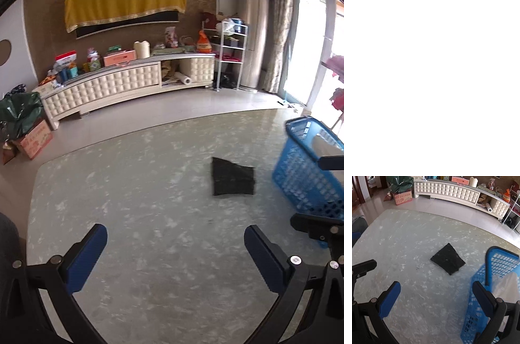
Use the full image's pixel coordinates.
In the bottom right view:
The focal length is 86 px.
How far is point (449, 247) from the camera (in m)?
0.29
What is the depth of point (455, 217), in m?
1.07
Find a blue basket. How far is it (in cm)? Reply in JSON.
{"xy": [506, 262], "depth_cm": 18.3}
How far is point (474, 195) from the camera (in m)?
1.02
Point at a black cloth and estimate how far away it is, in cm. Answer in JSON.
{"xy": [447, 258], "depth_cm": 27.3}
